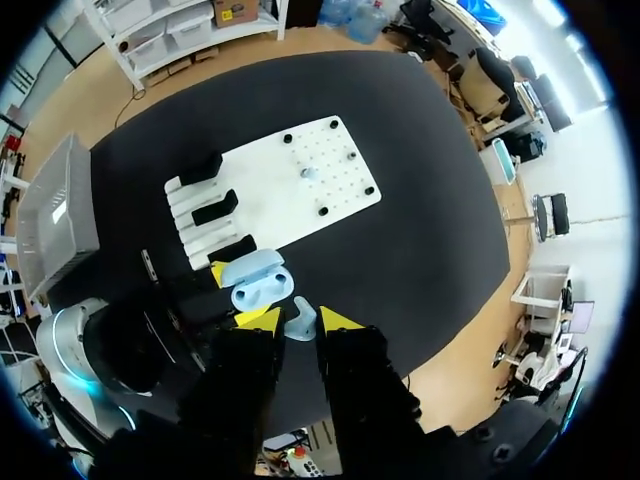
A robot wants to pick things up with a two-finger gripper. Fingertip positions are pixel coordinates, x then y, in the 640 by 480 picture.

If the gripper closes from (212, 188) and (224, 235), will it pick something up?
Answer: Yes

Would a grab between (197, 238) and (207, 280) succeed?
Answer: No

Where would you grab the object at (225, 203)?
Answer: [[212, 197], [224, 225]]

